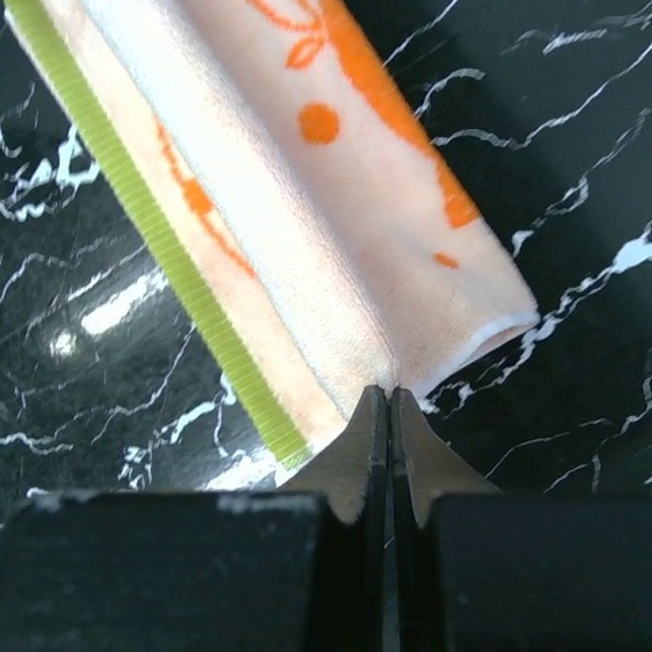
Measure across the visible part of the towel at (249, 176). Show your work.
Real span ≈ 12.4 cm
Edge pixels: (147, 240), (396, 87)
Apparent span = sqrt((396 - 147)^2 + (240 - 87)^2) = 292 px
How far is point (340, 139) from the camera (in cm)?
19.8
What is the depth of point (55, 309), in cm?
23.9
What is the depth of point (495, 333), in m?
0.192
